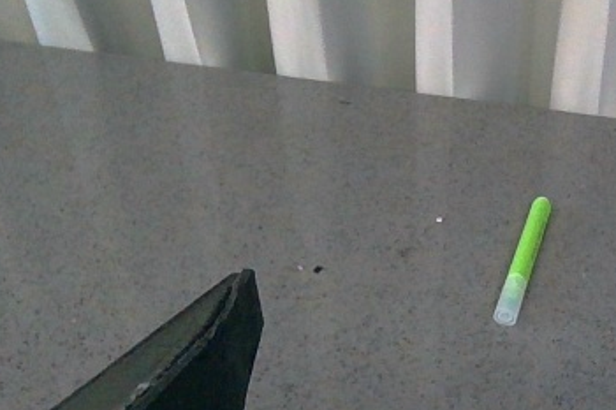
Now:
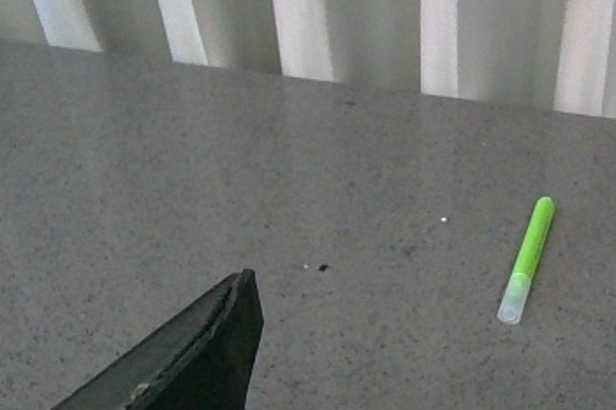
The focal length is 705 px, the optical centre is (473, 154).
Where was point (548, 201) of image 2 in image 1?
[544, 201]
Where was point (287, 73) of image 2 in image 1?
[282, 72]
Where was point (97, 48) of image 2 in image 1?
[90, 48]
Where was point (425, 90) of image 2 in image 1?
[420, 89]
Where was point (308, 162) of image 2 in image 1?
[303, 163]
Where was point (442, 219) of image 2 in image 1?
[437, 219]
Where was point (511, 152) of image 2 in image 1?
[507, 151]
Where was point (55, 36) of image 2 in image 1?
[47, 36]
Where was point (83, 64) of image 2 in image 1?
[75, 64]
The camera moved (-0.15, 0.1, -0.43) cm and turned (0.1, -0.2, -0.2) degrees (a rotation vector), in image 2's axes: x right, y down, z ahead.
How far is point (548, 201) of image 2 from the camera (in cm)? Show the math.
Same point in image 1: (544, 201)
Lens distortion: small
Without the rotation = (544, 201) rotated by (-0.1, 0.2, 0.2) degrees = (546, 203)
Disparity in x = 546 - 548 = -2 px, too small to triangulate
Depth by eye ≈ 56.4 cm
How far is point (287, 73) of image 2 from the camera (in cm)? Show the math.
Same point in image 1: (282, 72)
Lens distortion: small
Without the rotation = (282, 72) rotated by (-0.1, 0.2, 0.2) degrees = (285, 73)
Disparity in x = 285 - 287 = -2 px, too small to triangulate
Depth by eye ≈ 76.3 cm
